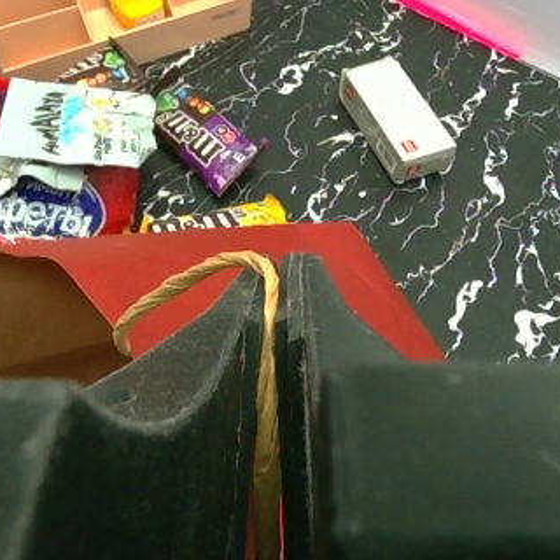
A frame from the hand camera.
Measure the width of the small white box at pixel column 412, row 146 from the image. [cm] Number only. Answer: 6.1
